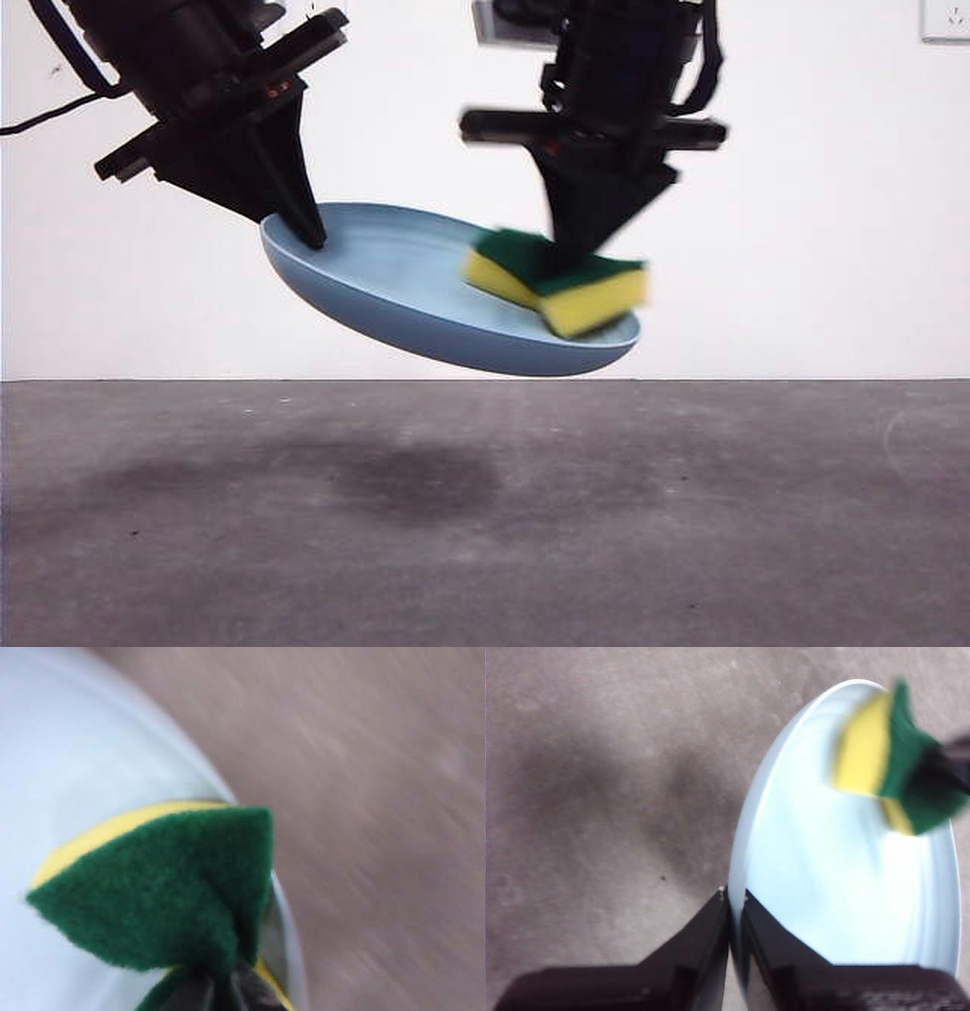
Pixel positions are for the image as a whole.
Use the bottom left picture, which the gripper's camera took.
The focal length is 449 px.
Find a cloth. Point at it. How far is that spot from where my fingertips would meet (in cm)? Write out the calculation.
Where the fingertips would meet: pixel (221, 971), depth ≈ 13.4 cm
Cloth: pixel (160, 897), depth ≈ 12.3 cm
Ahead = object depth − fingertip depth = 12.3 − 13.4 = -1.1 cm
Right of the fingertips ≈ -1.7 cm
Down from the fingertips ≈ -2.2 cm
Distance = √(ahead² + right² + down²) = √((-1.1)² + (-1.7)² + (-2.2)²) = 3.0 cm
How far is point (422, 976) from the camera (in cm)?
26.2
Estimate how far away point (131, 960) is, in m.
0.129
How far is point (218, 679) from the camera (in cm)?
28.1
